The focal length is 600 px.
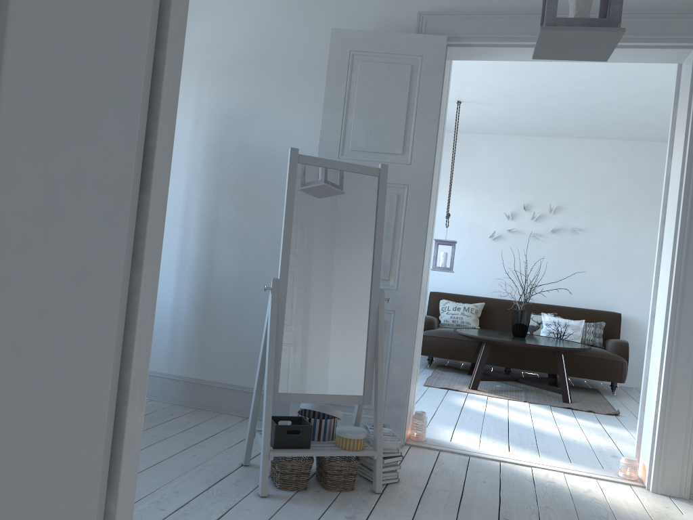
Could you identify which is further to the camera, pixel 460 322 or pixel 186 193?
pixel 460 322

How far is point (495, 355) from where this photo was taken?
20.5 feet

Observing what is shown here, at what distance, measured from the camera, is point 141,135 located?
79 centimetres

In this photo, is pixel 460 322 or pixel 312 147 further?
pixel 460 322

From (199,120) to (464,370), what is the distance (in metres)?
4.21

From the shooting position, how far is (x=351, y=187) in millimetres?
2821

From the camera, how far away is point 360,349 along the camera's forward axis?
9.15 ft

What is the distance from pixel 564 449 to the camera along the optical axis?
3.77 meters

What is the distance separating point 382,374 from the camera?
2.76 meters

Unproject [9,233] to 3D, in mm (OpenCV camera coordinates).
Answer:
(-325, -36, 579)

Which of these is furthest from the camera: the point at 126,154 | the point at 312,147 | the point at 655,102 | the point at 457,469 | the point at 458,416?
the point at 655,102

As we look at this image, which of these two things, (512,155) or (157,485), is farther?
(512,155)

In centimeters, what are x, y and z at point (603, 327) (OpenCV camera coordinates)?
(281, 62, 657)

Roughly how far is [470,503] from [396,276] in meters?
1.28

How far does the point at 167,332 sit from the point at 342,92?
1877 millimetres

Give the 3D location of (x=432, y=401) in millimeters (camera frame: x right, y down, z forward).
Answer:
(684, 1044, 4793)

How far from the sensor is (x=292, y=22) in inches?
147

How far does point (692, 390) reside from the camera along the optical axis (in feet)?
10.0

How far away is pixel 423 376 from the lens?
237 inches

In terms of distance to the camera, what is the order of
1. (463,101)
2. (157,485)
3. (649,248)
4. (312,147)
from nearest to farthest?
1. (157,485)
2. (312,147)
3. (463,101)
4. (649,248)

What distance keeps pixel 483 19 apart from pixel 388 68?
0.59 meters

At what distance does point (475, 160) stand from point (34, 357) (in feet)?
23.4

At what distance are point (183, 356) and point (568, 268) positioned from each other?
4867 millimetres
